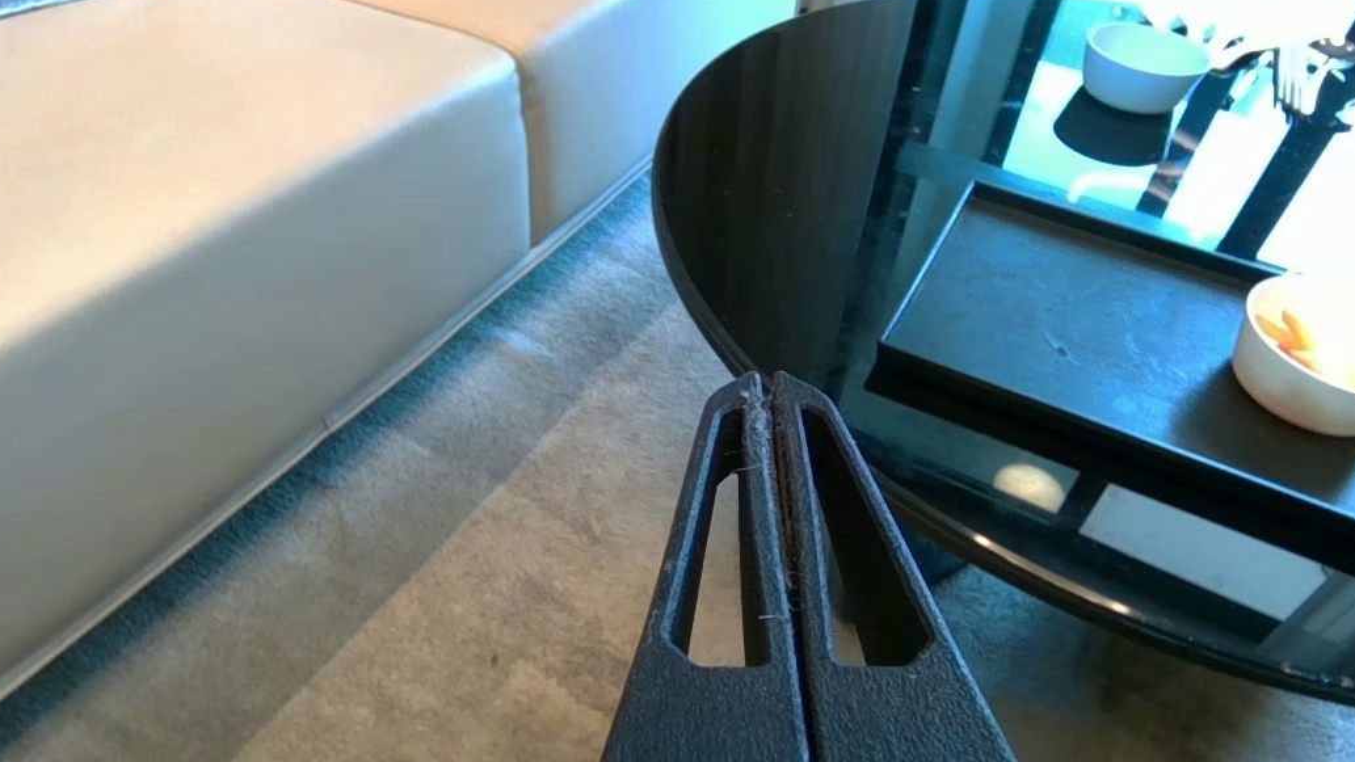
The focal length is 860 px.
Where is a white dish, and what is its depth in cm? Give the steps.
Location: (1144, 64)
Opposite edges: (1083, 59), (1197, 78)
Size in pixels = √((1197 - 1083)² + (78 - 59)²) = 116 px
Physical size ≈ 10.7 cm
Distance = focal length · physical size / size in pixels = 860 · 10.7 / 116 = 79.3 cm
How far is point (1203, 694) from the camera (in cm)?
89.7
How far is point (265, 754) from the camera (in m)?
0.814
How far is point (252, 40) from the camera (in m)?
0.893
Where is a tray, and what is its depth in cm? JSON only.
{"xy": [1056, 342], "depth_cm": 58.8}
